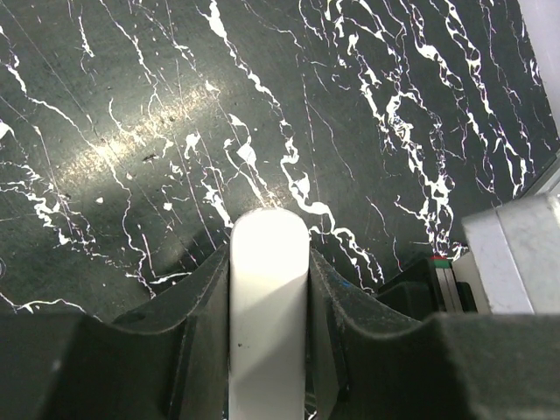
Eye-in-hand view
**Can you tell how far pixel (290, 102) is from the camera, in inches?**
About 12.2 inches

**So how far away from us is pixel (402, 180) in this picture, in inches?**
About 14.7 inches

**From the camera, how far is pixel (431, 155), in inches?**
About 15.4 inches

**checking depth order, pixel (493, 19) or pixel (258, 276) nearer the camera?**
Pixel (258, 276)

